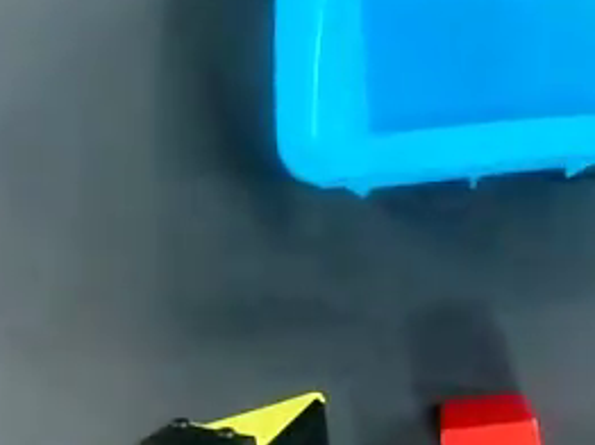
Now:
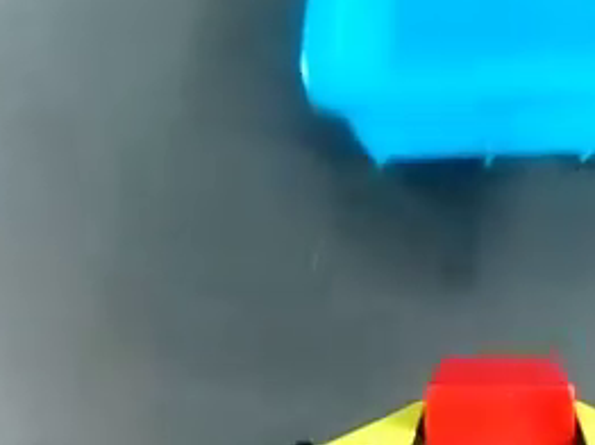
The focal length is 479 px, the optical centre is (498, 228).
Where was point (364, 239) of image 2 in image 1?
[352, 266]
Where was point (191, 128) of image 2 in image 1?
[166, 160]
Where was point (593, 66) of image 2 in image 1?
[580, 110]
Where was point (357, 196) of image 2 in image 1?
[341, 223]
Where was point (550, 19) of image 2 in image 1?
[527, 25]
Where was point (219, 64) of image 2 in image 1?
[188, 90]
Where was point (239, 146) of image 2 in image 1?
[217, 177]
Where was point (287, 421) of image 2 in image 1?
hidden
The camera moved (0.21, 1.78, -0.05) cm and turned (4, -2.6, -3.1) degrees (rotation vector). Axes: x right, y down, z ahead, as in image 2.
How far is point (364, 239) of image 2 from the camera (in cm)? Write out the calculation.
In image 1: (352, 266)
Lens distortion: small
Without the rotation = (352, 266) rotated by (-4, 2.6, 3.1) degrees = (372, 292)
Shift in y = 292 - 239 = 53 px
Pixels from centre = 292 - 228 = 64 px
Depth = (focal length * move down - pixels from centre * move ahead) / shift = (479 * 1.78 - 64 * (-0.05)) / 53 = (852.62 - (-3.2)) / 53 = 855.82 / 53 = 16.1 cm
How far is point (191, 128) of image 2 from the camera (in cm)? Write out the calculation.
In image 1: (166, 160)
Lens distortion: too large to triangulate
Depth by eye ≈ 16.2 cm
